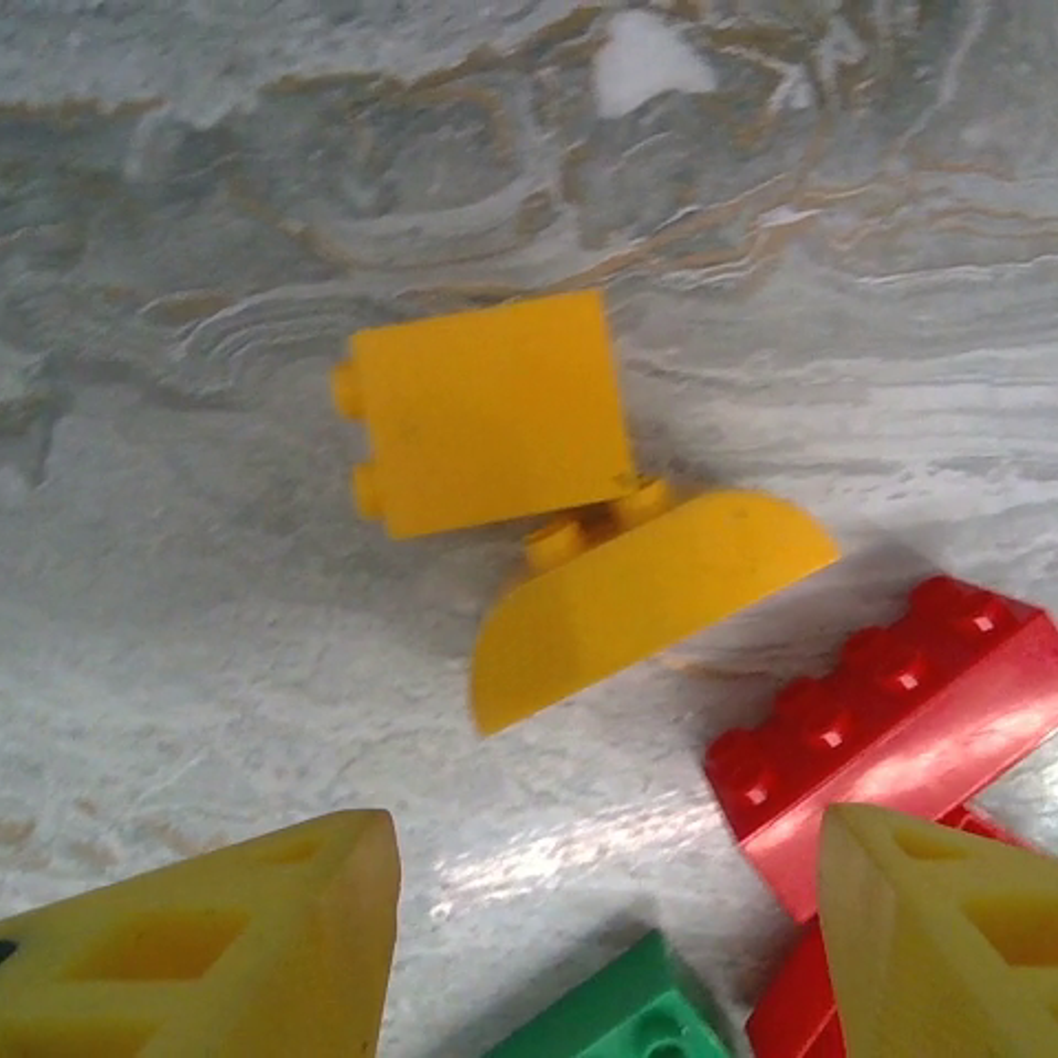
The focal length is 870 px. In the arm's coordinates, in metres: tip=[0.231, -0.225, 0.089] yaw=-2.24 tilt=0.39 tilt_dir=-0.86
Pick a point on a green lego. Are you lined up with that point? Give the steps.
Green lego: pixel (642, 1008)
Where the gripper would land: (575, 686)
Offset right in the image ≈ 0.010 m
Offset up in the image ≈ -0.057 m
Image right, in the arm's axes = (cos(yaw), sin(yaw)) = (cos(-2.24), sin(-2.24)) = (-0.620, -0.784)
Image up, in the arm's axes = (-sin(yaw), cos(yaw)) = (0.784, -0.620)
Move = offset right × image right + offset up × image up = 0.010 × (-0.620, -0.784) + (-0.057) × (0.784, -0.620) = (-0.051, 0.028) m
Goal = tip + move = (0.231, -0.225) + (-0.051, 0.028) = (0.180, -0.197) m
Distance to move = √((-0.051)² + 0.028²) = 0.058 m
Lined up (within 0.02 m)? 0.058 ≥ 0.02, so no
